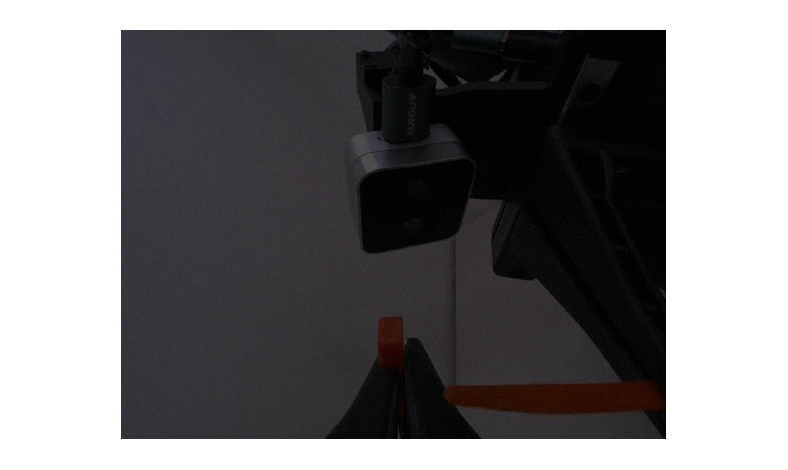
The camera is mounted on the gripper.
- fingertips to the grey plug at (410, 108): 8 centimetres
